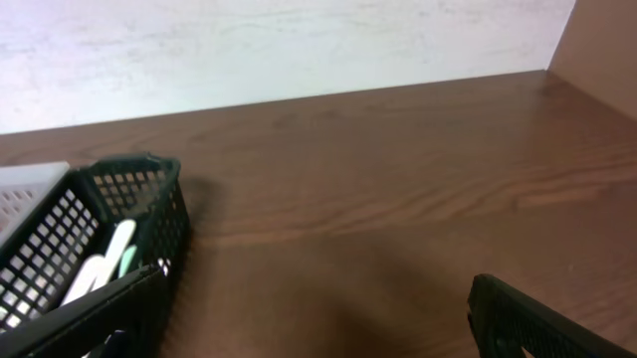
> how much to nudge the hand left or right for the black basket at x=124, y=188
(in centimetres) Positive means right.
-21.6
> How much more forward travel do the fingers need to be level with the black basket at x=124, y=188? (in centimetres)
24.9
